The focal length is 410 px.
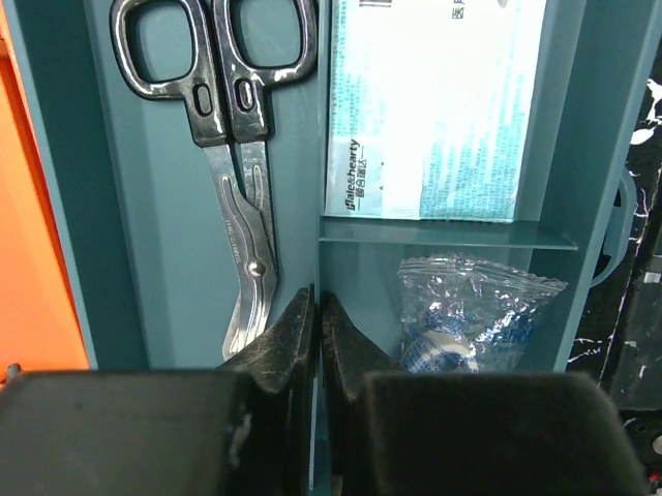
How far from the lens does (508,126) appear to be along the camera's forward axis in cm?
12.1

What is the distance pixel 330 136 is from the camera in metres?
0.123

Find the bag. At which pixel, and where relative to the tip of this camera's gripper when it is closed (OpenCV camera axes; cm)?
(471, 311), offset (5.0, 0.1, -1.8)

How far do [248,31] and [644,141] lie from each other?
0.830 ft

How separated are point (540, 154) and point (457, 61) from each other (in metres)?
0.039

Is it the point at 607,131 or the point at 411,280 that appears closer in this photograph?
the point at 607,131

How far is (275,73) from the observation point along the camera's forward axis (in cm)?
12.0

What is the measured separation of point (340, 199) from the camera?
12.8cm

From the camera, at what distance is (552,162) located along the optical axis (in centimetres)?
12.5

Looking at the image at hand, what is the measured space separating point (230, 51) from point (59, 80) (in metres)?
0.048

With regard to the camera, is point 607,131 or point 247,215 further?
point 247,215

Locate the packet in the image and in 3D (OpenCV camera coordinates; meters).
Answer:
(434, 103), at (0.033, -0.043, 0.119)

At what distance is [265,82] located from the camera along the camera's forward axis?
12.1cm

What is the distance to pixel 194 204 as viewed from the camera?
0.456 feet

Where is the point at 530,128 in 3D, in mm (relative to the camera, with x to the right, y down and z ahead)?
(63, -37, 123)

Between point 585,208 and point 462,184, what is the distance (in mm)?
34

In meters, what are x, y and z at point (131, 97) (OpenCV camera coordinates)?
(-0.061, -0.049, 0.128)

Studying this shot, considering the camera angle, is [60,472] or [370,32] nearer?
[60,472]

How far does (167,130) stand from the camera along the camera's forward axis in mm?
131
